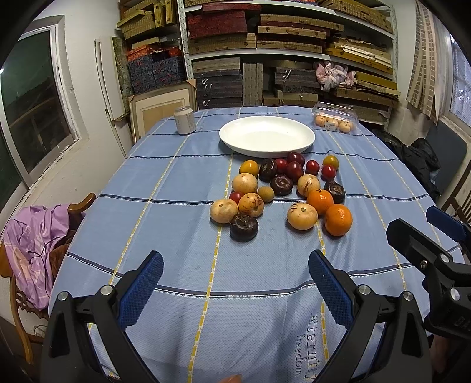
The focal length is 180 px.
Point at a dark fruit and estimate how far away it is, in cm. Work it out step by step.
Pixel: (282, 185)
Opposite edges: (277, 175), (287, 194)
Apparent size = sqrt((287 - 277)^2 + (194 - 175)^2) = 21 px
Real size ≈ 4.1 cm
Depth = focal length * real size / apparent size = 180 * 4.1 / 21 = 35.1 cm
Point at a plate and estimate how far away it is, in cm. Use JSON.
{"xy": [254, 136], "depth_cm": 50.6}
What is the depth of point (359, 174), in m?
0.360
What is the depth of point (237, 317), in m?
0.184
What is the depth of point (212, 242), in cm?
26.6
